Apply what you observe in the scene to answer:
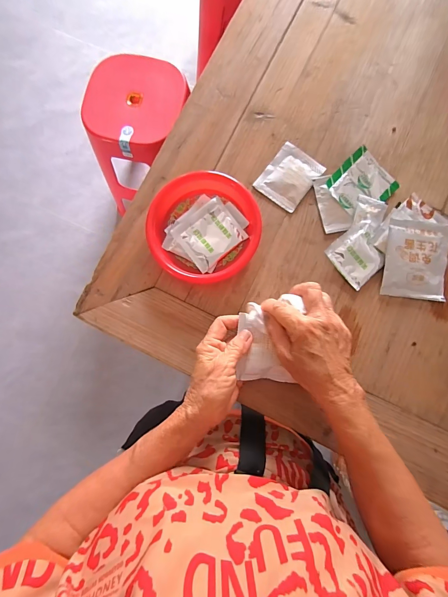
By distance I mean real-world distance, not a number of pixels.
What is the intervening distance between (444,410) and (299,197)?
31.8cm

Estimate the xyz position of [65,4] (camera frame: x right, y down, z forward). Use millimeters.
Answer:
(-765, -1422, 1460)

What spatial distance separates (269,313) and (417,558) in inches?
9.85

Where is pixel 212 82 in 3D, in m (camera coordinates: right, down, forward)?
(-0.016, -0.309, 0.433)

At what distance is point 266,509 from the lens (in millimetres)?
269

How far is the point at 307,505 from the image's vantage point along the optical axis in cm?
26.9

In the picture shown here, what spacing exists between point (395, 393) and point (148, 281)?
341 mm

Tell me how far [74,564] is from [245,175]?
44.7 centimetres

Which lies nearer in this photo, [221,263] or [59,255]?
[221,263]

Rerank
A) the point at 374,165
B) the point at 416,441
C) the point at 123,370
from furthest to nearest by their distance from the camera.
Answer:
the point at 123,370, the point at 374,165, the point at 416,441

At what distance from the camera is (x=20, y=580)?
22.9cm

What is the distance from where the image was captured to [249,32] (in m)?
0.438

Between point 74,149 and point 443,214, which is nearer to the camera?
point 443,214

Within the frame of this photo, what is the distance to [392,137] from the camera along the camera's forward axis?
0.408 metres

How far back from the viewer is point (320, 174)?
1.324 feet

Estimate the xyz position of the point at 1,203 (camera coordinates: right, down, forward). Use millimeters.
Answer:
(-957, -406, 1299)

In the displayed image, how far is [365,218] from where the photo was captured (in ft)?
1.272

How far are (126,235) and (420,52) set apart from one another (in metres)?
0.485

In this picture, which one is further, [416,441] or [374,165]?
[374,165]

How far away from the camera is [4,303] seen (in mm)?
1261

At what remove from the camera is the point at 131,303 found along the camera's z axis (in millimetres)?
396

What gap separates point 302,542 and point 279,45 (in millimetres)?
586

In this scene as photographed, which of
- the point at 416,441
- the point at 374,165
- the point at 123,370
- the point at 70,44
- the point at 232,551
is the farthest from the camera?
the point at 70,44
